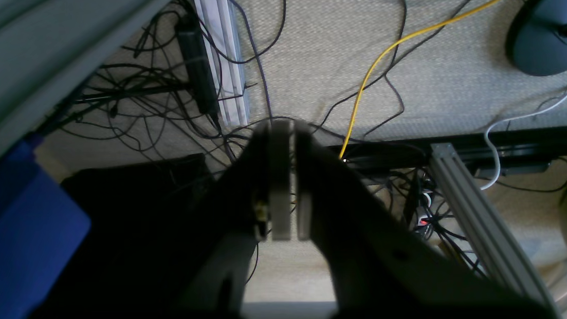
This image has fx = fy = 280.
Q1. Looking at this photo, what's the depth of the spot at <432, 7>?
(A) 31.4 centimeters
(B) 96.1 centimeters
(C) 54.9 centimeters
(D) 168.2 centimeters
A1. C

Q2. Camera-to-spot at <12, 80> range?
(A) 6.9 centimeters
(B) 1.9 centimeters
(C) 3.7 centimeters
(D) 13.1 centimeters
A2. D

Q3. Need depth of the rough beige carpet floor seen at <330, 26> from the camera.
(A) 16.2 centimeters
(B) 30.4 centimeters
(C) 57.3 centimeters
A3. C

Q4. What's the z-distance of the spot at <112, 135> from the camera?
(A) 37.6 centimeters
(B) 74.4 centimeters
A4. B

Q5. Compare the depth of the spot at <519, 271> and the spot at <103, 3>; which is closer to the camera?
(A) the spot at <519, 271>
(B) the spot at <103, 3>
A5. B

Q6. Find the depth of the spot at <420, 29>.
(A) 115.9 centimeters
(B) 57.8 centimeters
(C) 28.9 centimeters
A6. B

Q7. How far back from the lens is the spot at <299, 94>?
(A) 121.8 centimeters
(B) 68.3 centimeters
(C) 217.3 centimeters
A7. B

